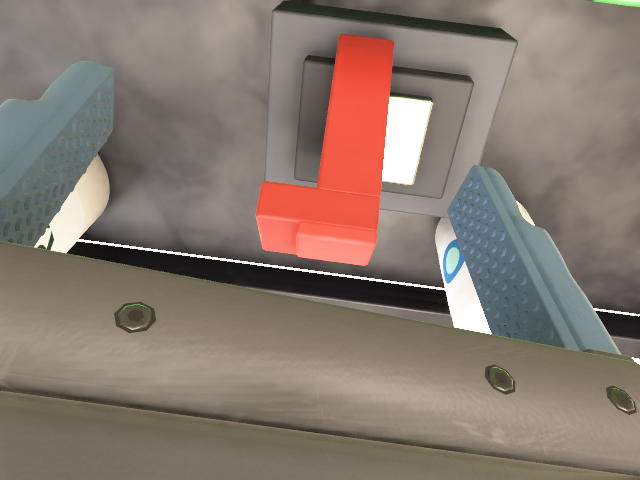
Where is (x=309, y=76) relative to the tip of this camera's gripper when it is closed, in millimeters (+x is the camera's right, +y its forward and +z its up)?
(1, 102, 57)

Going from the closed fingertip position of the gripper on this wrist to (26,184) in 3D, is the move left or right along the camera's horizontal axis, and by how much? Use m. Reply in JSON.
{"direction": "left", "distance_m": 0.050}

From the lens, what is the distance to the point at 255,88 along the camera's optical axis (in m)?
0.309

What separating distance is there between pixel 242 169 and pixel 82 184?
0.106m

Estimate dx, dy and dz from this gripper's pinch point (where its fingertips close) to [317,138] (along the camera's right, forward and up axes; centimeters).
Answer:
(0.5, 12.0, 2.8)

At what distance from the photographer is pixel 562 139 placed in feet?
1.021

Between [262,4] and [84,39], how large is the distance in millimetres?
117

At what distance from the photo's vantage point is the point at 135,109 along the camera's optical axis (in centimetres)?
32.4

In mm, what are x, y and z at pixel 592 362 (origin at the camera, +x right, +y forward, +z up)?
(44, 77, -20)

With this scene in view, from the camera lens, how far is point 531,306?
0.363ft

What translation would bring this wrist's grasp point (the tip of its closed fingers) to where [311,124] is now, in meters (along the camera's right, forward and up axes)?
(0.002, 0.116, 0.035)

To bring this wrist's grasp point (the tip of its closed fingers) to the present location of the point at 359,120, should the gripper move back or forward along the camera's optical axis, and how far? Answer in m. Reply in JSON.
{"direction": "forward", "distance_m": 0.069}

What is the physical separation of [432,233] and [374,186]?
6.45 inches

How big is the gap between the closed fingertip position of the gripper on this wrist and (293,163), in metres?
0.146

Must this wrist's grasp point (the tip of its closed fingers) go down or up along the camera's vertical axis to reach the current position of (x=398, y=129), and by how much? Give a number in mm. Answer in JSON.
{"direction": "up", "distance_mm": 30}

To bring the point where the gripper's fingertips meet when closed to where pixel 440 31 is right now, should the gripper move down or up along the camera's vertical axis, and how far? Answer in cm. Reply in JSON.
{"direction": "up", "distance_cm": 7.9}

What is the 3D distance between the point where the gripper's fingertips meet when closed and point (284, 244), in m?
0.083

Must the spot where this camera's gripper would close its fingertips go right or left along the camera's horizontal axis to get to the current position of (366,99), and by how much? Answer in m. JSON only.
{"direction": "right", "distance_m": 0.028}

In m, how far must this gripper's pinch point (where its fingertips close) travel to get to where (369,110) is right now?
0.083

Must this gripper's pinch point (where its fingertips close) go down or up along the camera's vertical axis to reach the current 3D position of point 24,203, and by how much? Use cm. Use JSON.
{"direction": "down", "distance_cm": 2.2}
